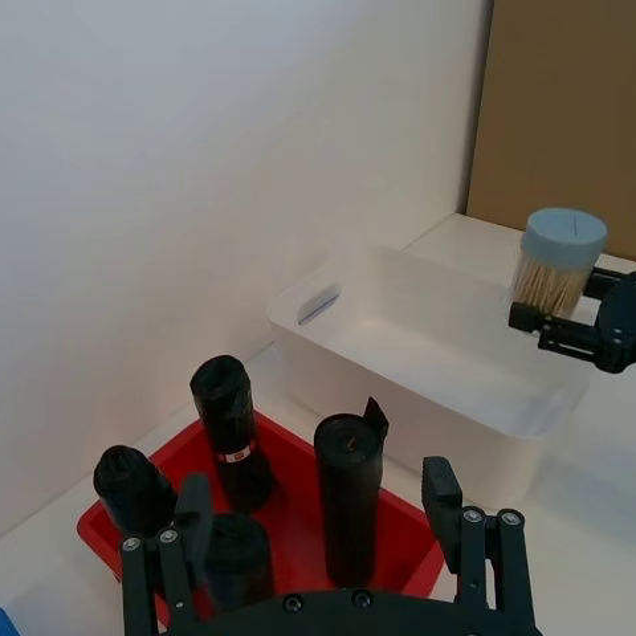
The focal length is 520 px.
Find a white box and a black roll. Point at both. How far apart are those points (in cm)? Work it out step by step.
White box: pixel (388, 325), depth ≈ 67.7 cm
Black roll: pixel (347, 440), depth ≈ 34.2 cm
Offset in the image plane ≈ 10.9 cm
Depth offset = 67.7 - 34.2 = 33.5 cm
Total distance = √(offset in the image plane² + depth offset²) = √(10.9² + 33.5²) = 35.2 cm
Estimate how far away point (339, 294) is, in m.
0.646
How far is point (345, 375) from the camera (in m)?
0.493
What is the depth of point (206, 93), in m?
0.477
